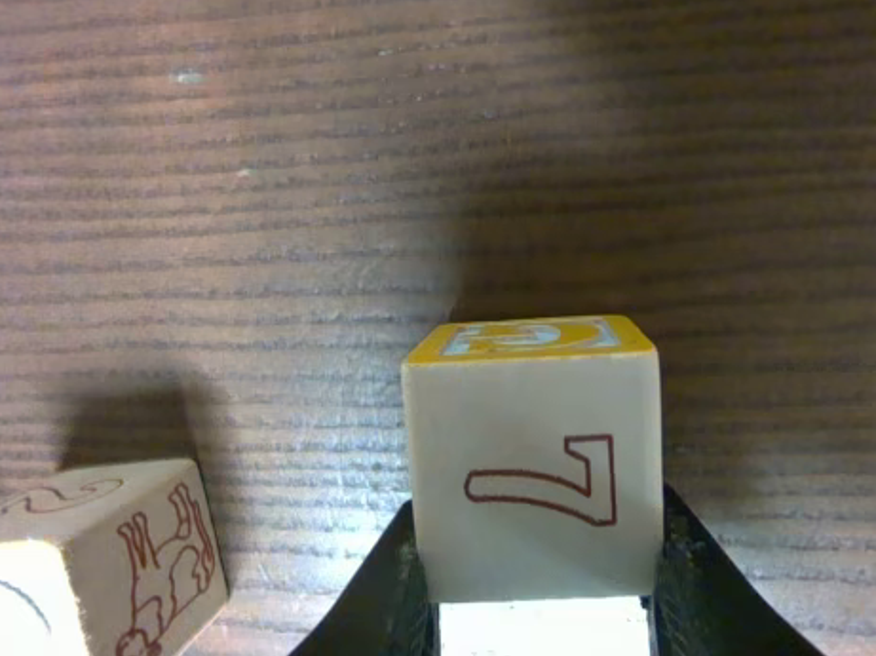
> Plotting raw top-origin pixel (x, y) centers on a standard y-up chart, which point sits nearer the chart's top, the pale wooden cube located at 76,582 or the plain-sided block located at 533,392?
the pale wooden cube
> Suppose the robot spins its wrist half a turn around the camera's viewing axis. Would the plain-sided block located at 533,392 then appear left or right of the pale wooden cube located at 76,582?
left
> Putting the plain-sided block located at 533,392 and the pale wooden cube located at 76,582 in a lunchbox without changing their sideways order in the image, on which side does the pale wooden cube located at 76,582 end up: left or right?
left
